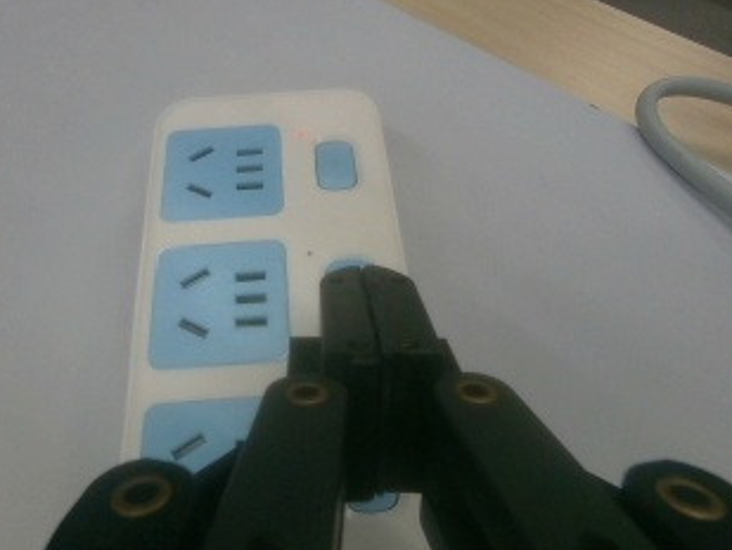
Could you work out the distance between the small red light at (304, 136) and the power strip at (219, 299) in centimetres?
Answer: 6.0
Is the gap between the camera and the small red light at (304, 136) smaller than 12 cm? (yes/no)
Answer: No
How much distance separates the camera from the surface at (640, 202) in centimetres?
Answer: 19.4
